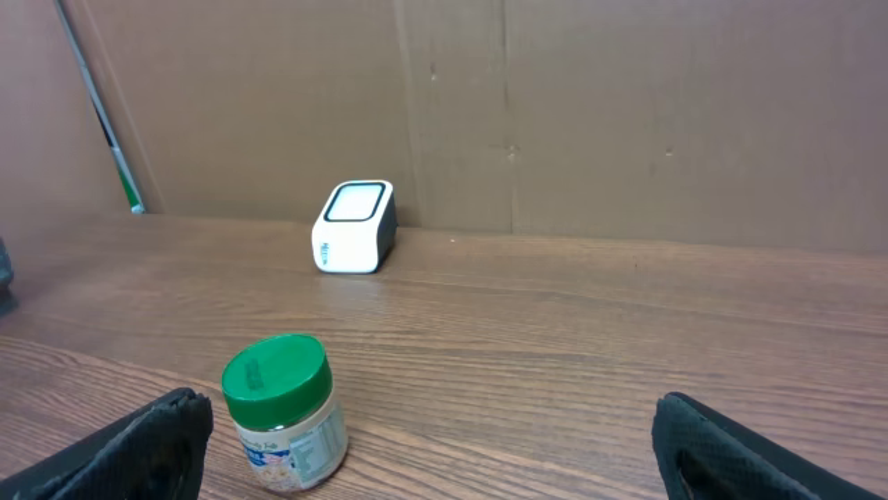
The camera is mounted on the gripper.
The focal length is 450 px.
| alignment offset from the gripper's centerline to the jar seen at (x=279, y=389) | Left 9.5 cm / down 11.4 cm |
